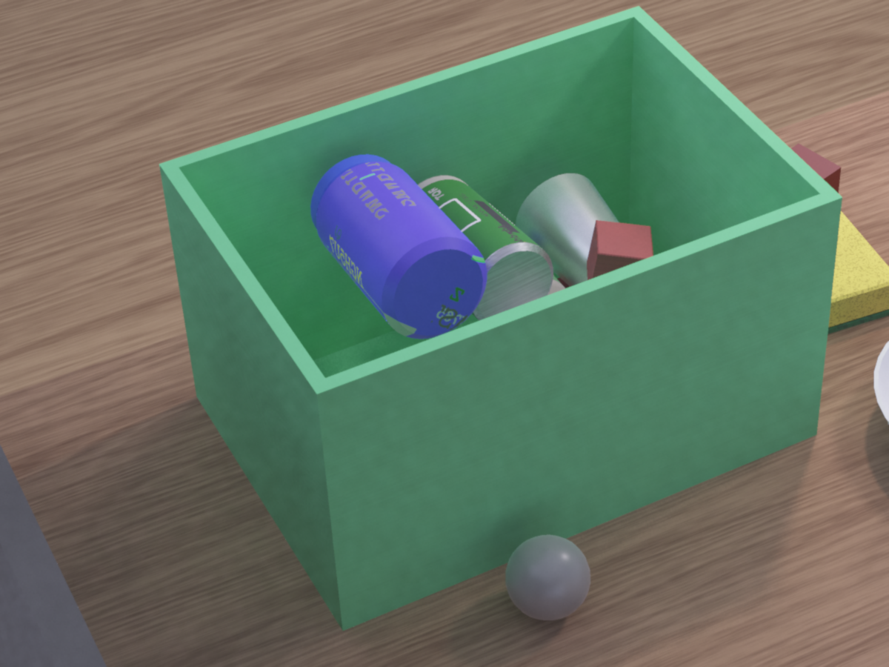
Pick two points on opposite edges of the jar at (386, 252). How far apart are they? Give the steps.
Real size ≈ 7.5 cm
Endpoints: (353, 281), (439, 209)
Apparent size = √((439 − 353)² + (281 − 209)²) = 112 px
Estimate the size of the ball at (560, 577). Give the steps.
Real size ≈ 5.6 cm
Endpoints: (505, 577), (590, 577)
Apparent size = 590 − 505 = 85 px
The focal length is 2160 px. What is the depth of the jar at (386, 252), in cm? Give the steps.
Distance = focal length × real size ÷ apparent size = 2160 × 7.5 ÷ 112 = 144.6 cm
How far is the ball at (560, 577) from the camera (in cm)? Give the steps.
Distance = focal length × real size ÷ apparent size = 2160 × 5.6 ÷ 85 = 142.3 cm
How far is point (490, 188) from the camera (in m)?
1.621
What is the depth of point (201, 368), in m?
1.572
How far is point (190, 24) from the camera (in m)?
3.357
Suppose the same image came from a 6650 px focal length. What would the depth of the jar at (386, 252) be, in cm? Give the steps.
Distance = focal length × real size ÷ apparent size = 6650 × 7.5 ÷ 112 = 445.3 cm
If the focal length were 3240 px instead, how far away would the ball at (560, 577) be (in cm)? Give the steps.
Distance = focal length × real size ÷ apparent size = 3240 × 5.6 ÷ 85 = 213.5 cm
